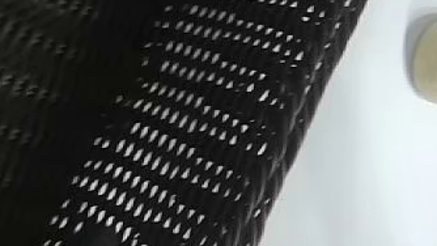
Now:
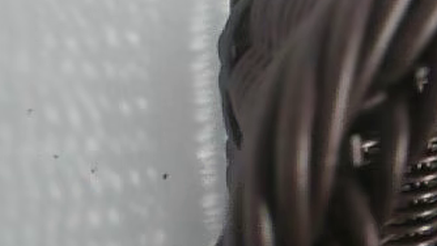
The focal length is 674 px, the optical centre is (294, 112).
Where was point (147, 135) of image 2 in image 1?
out of view
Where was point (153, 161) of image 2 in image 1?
out of view
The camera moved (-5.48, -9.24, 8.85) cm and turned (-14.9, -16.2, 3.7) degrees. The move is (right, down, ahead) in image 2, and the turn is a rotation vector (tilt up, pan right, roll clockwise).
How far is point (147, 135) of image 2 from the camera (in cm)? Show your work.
Match in image 1: out of view, so can't triangulate
Depth by eye ~ 17.5 cm
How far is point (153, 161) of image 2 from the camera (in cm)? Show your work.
Match in image 1: out of view, so can't triangulate
Depth by eye ~ 17.9 cm
